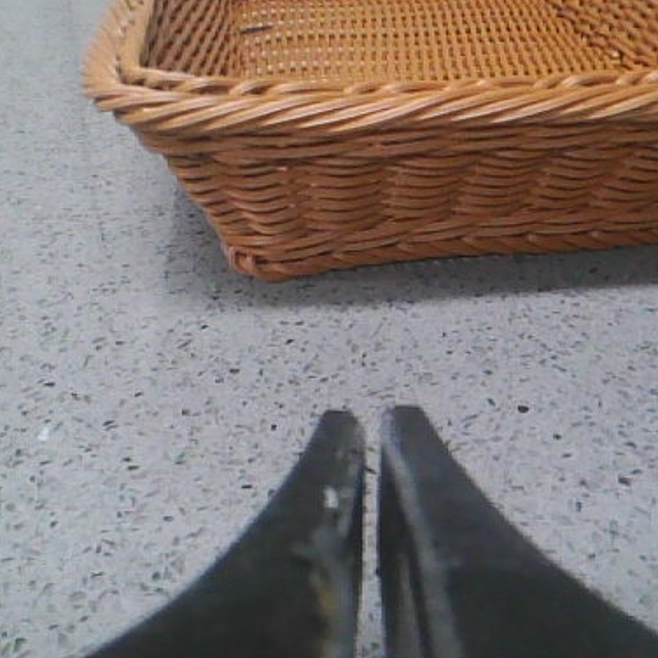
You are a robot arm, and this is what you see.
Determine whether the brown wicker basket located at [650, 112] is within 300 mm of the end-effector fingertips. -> Yes.
